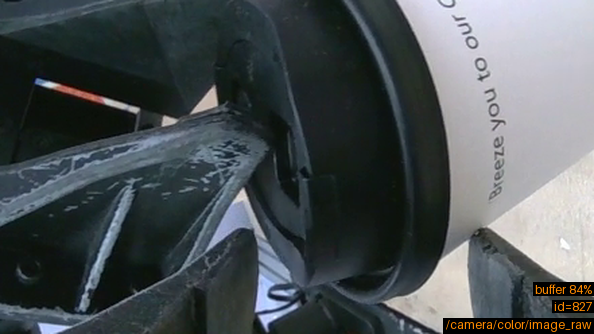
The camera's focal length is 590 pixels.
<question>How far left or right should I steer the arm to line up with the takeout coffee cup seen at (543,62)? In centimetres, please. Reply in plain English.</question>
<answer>Laterally, the takeout coffee cup seen at (543,62) lies away from the gripper tips by 4.1 cm to the right.</answer>
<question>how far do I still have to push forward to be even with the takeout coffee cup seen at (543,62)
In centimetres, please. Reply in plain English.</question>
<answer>The gripper's remaining advance to be level with the takeout coffee cup seen at (543,62) is 2.0 cm.</answer>
